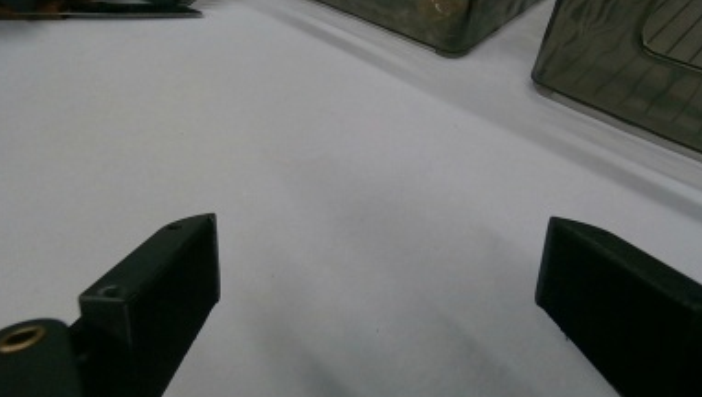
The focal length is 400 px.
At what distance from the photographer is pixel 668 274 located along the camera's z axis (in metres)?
0.070

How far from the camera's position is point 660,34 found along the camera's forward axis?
15.3 cm

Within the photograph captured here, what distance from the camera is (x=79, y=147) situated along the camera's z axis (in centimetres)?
19.1

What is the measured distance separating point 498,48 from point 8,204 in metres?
0.250

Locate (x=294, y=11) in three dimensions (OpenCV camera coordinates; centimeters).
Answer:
(-3.7, -12.3, 26.2)

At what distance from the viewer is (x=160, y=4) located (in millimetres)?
282

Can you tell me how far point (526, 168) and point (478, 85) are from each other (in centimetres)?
5.7

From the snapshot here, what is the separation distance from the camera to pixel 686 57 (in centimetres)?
15.1

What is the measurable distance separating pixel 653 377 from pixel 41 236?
198 mm

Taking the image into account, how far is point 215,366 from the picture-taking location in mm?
120

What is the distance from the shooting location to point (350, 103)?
19.7 centimetres

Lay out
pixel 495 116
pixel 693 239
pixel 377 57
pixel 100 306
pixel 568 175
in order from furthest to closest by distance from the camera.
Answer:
pixel 377 57 → pixel 495 116 → pixel 568 175 → pixel 693 239 → pixel 100 306

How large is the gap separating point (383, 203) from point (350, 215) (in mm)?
14

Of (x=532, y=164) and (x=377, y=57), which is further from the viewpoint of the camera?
(x=377, y=57)

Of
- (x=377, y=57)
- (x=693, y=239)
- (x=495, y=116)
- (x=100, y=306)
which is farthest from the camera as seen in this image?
(x=377, y=57)

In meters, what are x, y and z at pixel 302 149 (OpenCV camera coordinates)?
(-0.022, -0.022, 0.178)

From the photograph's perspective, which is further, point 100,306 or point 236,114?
point 236,114

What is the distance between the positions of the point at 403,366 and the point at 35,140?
0.209 meters

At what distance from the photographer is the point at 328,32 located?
243 mm

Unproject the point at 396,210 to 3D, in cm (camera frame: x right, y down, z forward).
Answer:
(1.7, 0.5, 15.4)

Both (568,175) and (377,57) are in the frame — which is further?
(377,57)

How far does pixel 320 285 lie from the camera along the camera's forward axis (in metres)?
0.135

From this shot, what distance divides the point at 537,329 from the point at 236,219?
0.366 feet
